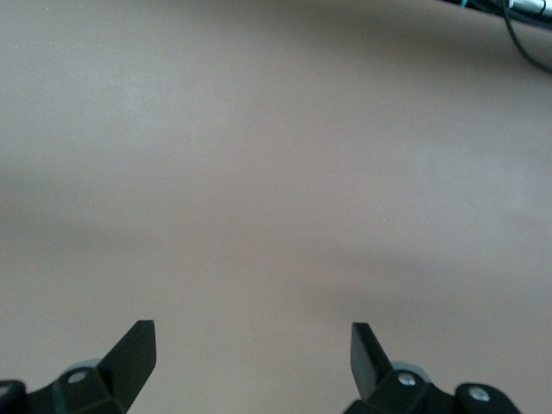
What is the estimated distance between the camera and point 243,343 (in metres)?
0.58

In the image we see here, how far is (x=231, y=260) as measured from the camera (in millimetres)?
567

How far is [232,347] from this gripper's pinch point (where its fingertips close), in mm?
465

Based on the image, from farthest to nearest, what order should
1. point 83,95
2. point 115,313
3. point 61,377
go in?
point 115,313 → point 83,95 → point 61,377

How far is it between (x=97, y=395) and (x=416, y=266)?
0.56 meters

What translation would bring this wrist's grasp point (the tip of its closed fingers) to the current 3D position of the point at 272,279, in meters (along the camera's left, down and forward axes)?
(-0.002, 0.061, 0.408)

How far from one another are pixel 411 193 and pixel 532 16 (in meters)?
0.33

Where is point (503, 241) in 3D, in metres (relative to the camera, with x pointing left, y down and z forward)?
(-0.389, 0.057, 0.572)

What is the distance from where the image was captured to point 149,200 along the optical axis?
0.55 meters

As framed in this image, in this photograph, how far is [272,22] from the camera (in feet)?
1.71

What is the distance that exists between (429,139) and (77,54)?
0.58m

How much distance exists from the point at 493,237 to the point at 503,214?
0.140ft

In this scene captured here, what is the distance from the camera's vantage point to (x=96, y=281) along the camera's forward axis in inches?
22.27

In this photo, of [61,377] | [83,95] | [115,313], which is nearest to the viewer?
[61,377]

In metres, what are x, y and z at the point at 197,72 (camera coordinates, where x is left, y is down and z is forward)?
(0.128, -0.217, 0.530)

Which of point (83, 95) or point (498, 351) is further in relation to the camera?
point (498, 351)

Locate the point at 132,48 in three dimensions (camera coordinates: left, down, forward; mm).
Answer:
(230, -252, 523)

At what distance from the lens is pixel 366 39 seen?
52.8 centimetres

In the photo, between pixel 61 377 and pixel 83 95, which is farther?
pixel 83 95

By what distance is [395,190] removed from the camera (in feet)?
1.83

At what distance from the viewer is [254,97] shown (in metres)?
0.54

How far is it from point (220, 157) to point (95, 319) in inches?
14.00

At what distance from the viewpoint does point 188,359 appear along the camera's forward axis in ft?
1.92

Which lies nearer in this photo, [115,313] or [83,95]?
[83,95]

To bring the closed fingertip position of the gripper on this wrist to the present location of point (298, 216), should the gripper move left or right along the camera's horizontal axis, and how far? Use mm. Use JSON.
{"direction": "right", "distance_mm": 45}

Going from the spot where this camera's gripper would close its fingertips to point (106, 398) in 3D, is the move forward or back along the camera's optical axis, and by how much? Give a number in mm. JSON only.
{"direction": "back", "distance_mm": 68}

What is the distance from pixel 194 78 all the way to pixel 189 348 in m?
0.46
